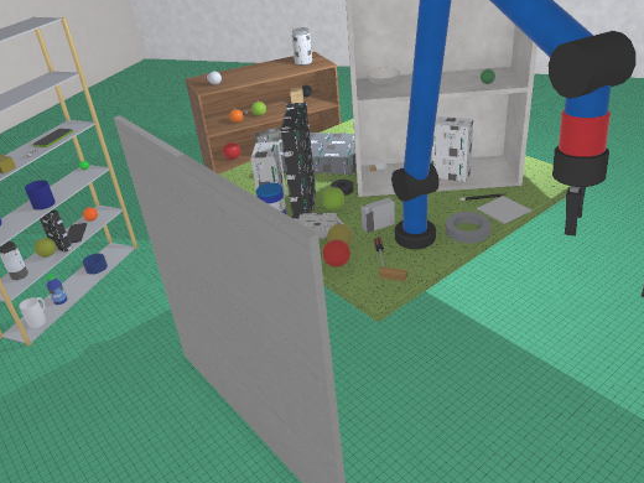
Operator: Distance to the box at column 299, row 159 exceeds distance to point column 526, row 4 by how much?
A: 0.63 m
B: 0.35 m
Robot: A
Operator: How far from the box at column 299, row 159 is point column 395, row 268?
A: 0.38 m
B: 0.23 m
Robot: A
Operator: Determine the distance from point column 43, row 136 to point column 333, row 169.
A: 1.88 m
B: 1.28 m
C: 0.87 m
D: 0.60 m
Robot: B
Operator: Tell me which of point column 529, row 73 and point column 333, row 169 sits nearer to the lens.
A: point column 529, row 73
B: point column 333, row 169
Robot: A
